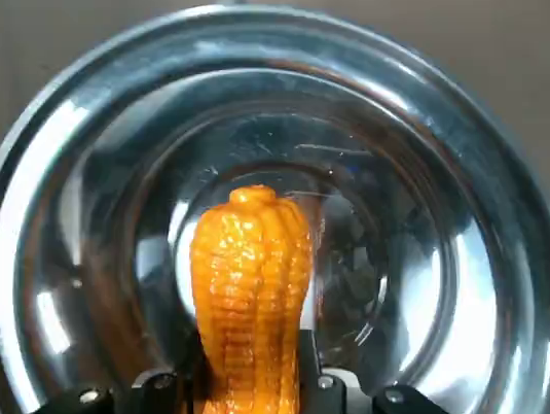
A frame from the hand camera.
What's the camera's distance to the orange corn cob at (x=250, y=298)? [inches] Approximately 5.0 in.
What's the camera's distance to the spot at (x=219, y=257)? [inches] Approximately 5.0 in.
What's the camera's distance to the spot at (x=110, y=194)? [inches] Approximately 8.3 in.
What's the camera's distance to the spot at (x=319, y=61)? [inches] Approximately 6.9 in.
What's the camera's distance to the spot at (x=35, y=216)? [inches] Approximately 6.9 in.
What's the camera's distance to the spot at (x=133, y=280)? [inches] Approximately 9.3 in.
